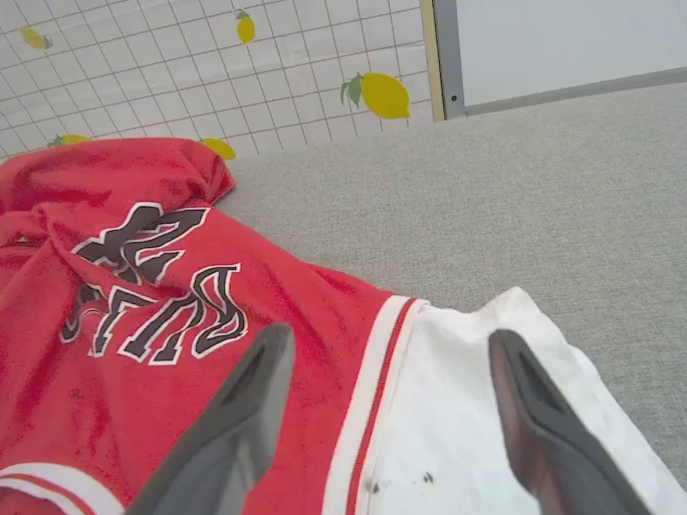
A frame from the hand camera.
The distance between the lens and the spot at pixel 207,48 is 86.3 cm.
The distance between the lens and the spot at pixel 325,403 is 20.5 cm.
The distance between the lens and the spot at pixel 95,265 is 28.2 cm.
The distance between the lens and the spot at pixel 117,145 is 33.6 cm.
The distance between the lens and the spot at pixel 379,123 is 91.9 cm.
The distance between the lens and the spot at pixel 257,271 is 26.2 cm.
